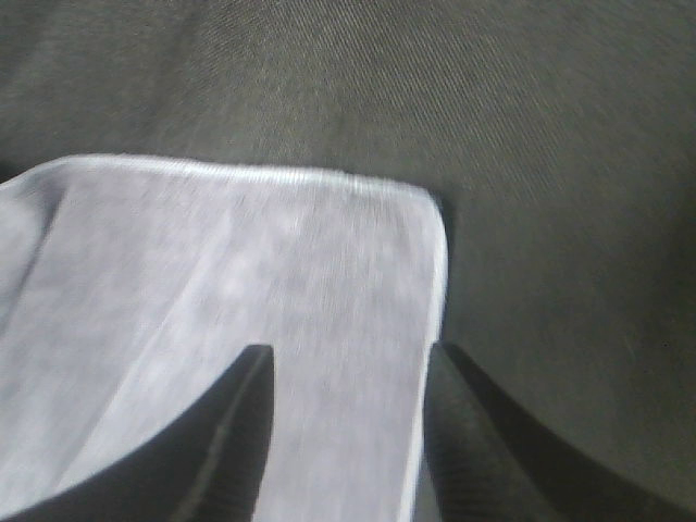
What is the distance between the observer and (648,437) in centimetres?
20.8

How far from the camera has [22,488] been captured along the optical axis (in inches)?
10.34

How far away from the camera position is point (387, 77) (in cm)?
23.8

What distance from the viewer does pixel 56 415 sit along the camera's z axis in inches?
10.29

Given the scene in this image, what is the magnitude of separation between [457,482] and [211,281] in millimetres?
177

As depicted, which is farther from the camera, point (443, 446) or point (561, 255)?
point (561, 255)

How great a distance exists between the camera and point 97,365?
0.259 m

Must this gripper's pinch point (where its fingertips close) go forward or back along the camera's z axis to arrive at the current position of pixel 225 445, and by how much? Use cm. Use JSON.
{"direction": "back", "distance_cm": 4.3}

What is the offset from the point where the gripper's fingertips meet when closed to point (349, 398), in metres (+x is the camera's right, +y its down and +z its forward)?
(0.000, 0.035, 0.112)

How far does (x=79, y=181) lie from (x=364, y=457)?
0.610ft

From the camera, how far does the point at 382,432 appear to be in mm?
229

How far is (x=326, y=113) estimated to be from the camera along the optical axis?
0.243m

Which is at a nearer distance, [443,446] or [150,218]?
[443,446]

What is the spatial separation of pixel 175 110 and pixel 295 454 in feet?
0.544

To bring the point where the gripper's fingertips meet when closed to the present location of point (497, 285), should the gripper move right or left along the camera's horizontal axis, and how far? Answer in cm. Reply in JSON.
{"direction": "right", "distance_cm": 6.1}

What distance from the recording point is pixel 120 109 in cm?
26.4

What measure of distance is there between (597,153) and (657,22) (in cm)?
5.6

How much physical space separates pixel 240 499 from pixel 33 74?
0.868 feet

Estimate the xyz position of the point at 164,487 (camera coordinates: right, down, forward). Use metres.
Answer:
(-0.022, 0.030, 0.066)

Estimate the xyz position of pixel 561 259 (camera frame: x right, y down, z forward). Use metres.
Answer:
(0.086, 0.007, 0.219)

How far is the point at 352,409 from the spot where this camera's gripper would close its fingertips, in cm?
11.9

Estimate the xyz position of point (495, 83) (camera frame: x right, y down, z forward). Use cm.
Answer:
(6.1, -6.6, 22.8)

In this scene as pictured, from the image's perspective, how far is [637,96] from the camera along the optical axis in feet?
0.710
